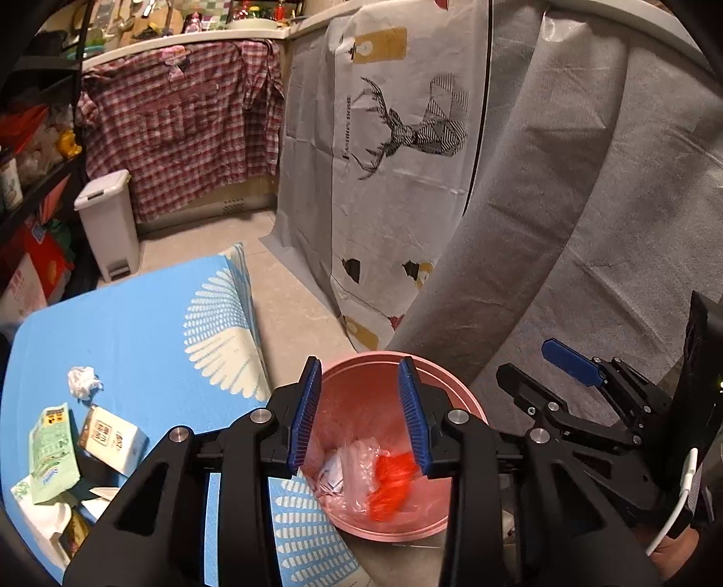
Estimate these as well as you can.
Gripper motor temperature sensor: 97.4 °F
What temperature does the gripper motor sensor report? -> The gripper motor sensor reports a temperature of 97.4 °F.
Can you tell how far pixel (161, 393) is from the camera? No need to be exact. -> 23 cm
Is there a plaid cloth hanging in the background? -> Yes, there is.
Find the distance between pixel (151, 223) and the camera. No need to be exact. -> 90 cm
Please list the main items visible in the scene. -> Blue patterned tablecloth, pink bin, green packet, small box, plaid cloth, grey sheeting, white lidded bin, robotic grippers.
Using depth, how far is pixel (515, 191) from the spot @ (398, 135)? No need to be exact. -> 20 cm
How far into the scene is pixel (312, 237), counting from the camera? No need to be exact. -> 79 cm
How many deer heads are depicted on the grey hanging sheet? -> One deer head is depicted on the sheet.
